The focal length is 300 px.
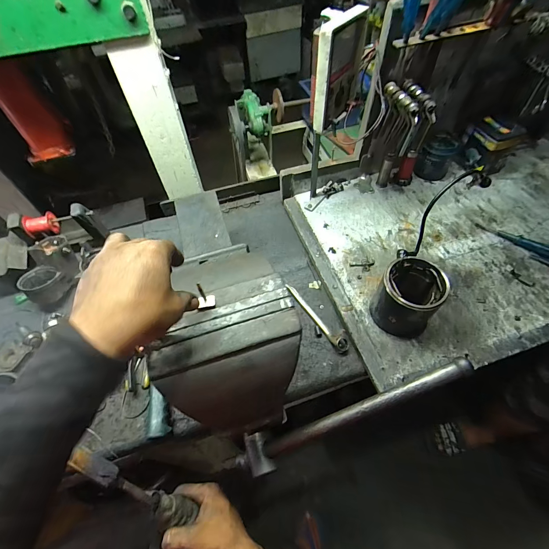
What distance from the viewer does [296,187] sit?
2.833 feet

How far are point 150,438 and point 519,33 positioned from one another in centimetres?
113.6

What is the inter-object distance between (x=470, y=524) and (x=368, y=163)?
1559 mm

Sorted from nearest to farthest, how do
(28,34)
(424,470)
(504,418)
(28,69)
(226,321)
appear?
(226,321), (28,34), (28,69), (504,418), (424,470)

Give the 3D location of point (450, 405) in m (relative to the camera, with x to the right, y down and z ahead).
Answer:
(0.774, 0.578, 1.314)

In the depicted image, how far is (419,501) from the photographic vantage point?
1215 millimetres

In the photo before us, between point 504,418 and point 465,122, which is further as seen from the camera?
point 504,418

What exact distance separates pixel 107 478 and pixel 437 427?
1.39m

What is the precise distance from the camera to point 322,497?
123.6 cm

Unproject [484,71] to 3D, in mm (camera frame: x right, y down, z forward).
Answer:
(508, -491, 722)

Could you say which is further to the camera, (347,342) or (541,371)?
(541,371)

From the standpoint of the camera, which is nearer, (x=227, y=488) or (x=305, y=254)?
(x=305, y=254)

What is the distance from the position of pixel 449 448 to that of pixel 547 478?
0.34 m

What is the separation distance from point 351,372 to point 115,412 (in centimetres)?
48.1

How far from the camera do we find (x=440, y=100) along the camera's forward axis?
0.77 metres

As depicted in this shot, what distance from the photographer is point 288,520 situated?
1072mm

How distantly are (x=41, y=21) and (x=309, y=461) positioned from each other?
1.62 m

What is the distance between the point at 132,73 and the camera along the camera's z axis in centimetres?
69.1

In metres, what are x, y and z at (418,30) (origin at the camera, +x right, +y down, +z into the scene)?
(0.288, -0.488, 0.595)

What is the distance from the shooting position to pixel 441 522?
1.18 meters

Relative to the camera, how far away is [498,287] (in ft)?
2.22

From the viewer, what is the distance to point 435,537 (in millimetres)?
1151

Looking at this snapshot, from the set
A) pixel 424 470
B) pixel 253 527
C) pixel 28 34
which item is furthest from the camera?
pixel 424 470
